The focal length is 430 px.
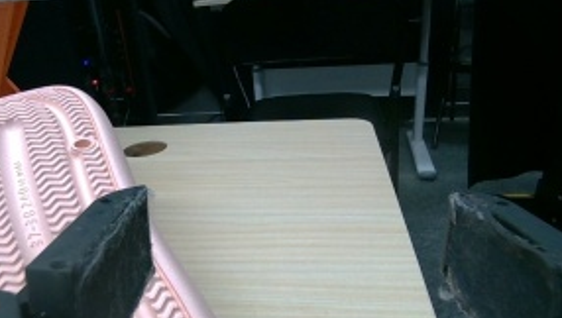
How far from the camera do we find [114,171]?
207 millimetres

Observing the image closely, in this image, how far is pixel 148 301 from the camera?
15.6cm

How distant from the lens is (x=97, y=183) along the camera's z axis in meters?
0.201

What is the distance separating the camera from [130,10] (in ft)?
5.321

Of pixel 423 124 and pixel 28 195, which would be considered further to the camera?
pixel 423 124

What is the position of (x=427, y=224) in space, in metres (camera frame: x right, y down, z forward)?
(0.479, 0.218, 1.418)

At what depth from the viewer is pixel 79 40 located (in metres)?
2.038

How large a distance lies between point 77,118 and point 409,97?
1964 millimetres

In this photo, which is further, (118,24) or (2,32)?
(118,24)

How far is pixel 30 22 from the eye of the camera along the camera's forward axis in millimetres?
1589

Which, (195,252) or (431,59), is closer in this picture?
(195,252)

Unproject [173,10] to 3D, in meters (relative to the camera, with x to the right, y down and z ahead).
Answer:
(-0.538, -0.740, 2.154)

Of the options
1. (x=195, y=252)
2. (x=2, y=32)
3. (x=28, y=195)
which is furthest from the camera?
(x=2, y=32)

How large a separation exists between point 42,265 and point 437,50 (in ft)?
7.020

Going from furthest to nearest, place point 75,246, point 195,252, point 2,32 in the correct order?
point 2,32
point 195,252
point 75,246

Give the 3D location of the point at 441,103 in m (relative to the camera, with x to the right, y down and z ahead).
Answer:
(0.751, -0.261, 2.069)

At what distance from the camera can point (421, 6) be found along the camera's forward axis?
1.824 metres

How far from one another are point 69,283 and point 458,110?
2292 millimetres

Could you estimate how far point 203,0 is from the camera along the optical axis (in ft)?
5.311

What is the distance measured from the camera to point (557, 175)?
3.720 feet

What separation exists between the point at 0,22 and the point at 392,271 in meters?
0.342

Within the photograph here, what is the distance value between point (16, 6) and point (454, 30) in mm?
1945

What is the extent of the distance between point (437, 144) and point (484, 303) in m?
2.086
